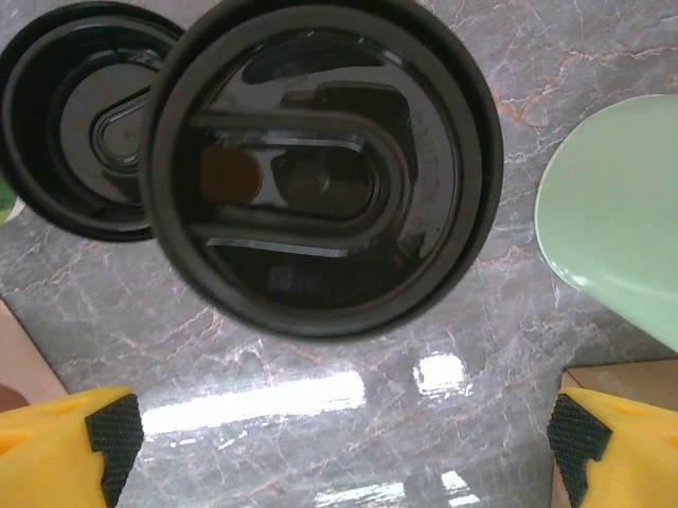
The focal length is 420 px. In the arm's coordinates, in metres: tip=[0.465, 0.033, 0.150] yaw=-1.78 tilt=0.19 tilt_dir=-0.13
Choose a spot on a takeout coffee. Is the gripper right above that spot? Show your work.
Takeout coffee: pixel (318, 169)
Where the gripper would land: (348, 253)
Error right in the picture ≈ -0.006 m
Error up in the picture ≈ 0.052 m
Picture right, in the arm's axes = (cos(yaw), sin(yaw)) = (cos(-1.78), sin(-1.78)) = (-0.208, -0.978)
Picture up, in the arm's axes = (-sin(yaw), cos(yaw)) = (0.978, -0.208)
Move = error right * picture right + error up * picture up = -0.006 * (-0.208, -0.978) + 0.052 * (0.978, -0.208) = (0.052, -0.005) m
Goal = tip + move = (0.465, 0.033) + (0.052, -0.005) = (0.517, 0.028) m
Length of the move = sqrt(0.052^2 + (-0.005)^2) = 0.052 m
Lined up (within 0.02 m)? 0.052 >= 0.02, so no
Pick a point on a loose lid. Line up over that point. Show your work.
Loose lid: pixel (85, 116)
Where the gripper would land: (348, 253)
Error right in the picture ≈ -0.109 m
Error up in the picture ≈ 0.069 m
Picture right, in the arm's axes = (cos(yaw), sin(yaw)) = (cos(-1.78), sin(-1.78)) = (-0.208, -0.978)
Picture up, in the arm's axes = (-sin(yaw), cos(yaw)) = (0.978, -0.208)
Move = error right * picture right + error up * picture up = -0.109 * (-0.208, -0.978) + 0.069 * (0.978, -0.208) = (0.090, 0.092) m
Goal = tip + move = (0.465, 0.033) + (0.090, 0.092) = (0.555, 0.125) m
Length of the move = sqrt(0.090^2 + 0.092^2) = 0.129 m
Lined up before the move (within 0.02 m)? 0.129 >= 0.02, so no
